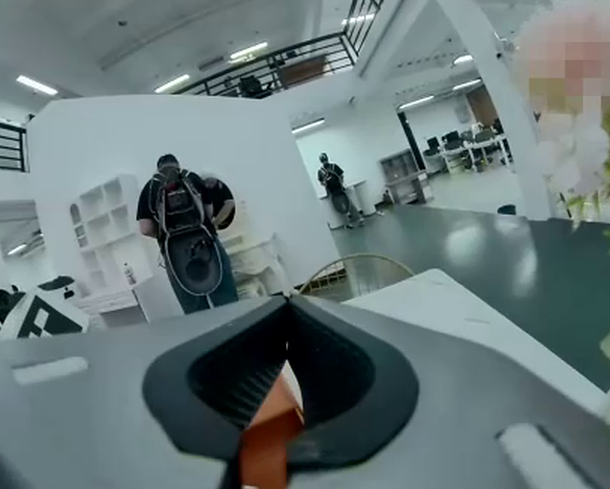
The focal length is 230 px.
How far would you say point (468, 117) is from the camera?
211.23 inches

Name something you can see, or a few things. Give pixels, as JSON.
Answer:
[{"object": "backpack", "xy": [183, 233]}]

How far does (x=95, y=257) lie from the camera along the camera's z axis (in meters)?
2.118

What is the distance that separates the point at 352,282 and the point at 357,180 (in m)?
3.027

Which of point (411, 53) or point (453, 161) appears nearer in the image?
point (411, 53)

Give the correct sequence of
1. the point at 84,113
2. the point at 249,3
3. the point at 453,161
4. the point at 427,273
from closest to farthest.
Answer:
the point at 427,273
the point at 84,113
the point at 249,3
the point at 453,161

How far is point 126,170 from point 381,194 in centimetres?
464.8

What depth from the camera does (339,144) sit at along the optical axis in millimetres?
4539

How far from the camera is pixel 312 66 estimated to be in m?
3.307

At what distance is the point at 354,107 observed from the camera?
4.338m

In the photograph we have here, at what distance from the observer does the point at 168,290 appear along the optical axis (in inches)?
88.36

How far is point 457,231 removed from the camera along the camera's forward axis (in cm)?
229.3

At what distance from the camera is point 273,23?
4280 millimetres

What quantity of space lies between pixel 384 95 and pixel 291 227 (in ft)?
13.768

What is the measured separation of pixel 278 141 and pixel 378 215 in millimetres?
2945

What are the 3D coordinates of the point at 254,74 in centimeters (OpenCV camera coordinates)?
(-108.6, -360.2, 387.4)

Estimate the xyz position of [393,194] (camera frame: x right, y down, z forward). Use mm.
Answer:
(1917, -1018, 4652)

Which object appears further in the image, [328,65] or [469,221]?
[328,65]
